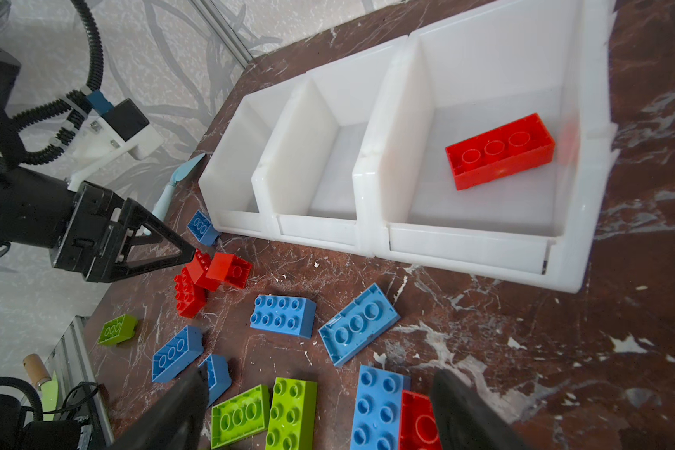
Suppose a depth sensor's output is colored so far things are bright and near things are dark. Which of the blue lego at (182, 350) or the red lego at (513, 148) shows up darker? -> the red lego
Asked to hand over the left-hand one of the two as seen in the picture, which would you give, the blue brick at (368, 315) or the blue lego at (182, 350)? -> the blue lego
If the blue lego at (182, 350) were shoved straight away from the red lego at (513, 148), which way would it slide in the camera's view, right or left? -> left
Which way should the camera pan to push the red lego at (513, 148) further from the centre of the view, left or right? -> left
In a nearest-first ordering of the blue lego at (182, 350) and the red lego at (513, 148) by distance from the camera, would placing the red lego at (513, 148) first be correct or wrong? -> correct
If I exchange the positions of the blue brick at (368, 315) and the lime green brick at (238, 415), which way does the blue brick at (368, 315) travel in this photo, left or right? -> left
